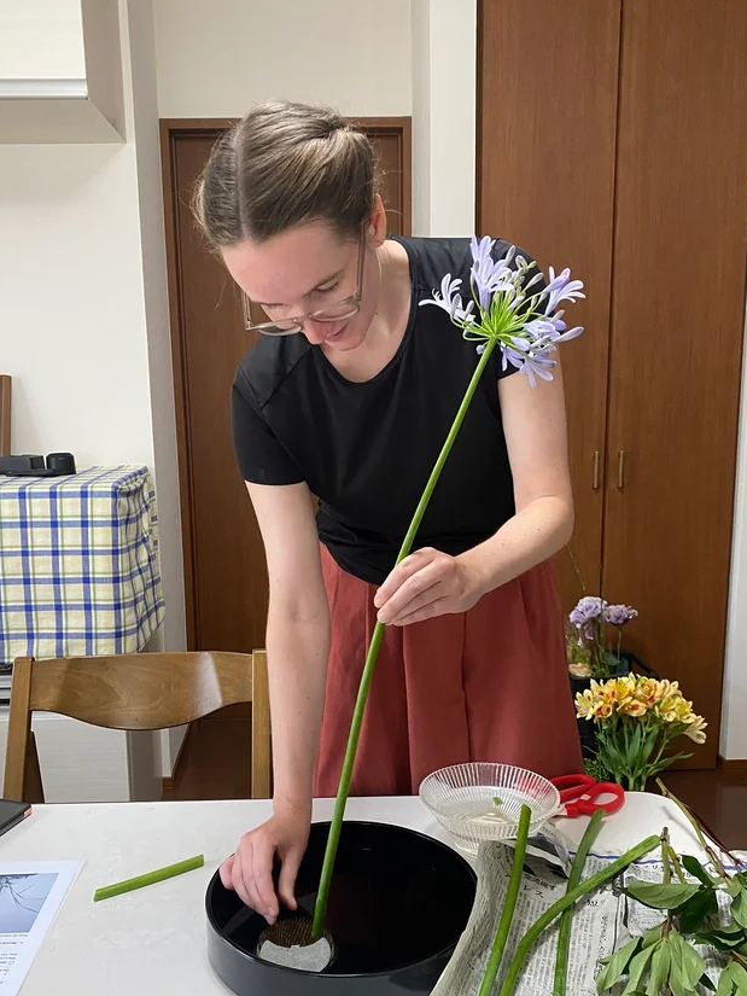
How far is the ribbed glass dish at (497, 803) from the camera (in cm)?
97.8
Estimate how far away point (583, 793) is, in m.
1.069
